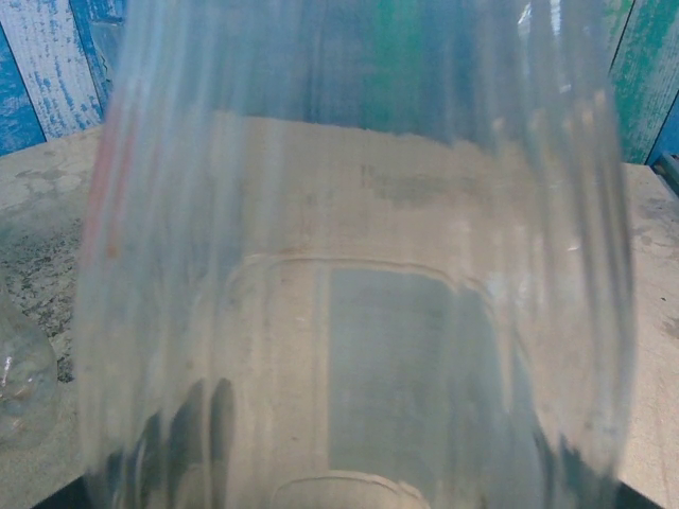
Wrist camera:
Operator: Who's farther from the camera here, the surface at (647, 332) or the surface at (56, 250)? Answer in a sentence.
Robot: Between the surface at (647, 332) and the surface at (56, 250), the object deeper in the scene is the surface at (56, 250).
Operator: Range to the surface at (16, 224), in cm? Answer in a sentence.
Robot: The distance between the lens and the surface at (16, 224) is 33.8 cm.
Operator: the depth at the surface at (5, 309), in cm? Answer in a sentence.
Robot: The surface at (5, 309) has a depth from the camera of 25.1 cm.
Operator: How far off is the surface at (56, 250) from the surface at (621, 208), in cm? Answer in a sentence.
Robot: The estimated distance from the surface at (56, 250) to the surface at (621, 208) is 49.6 cm.
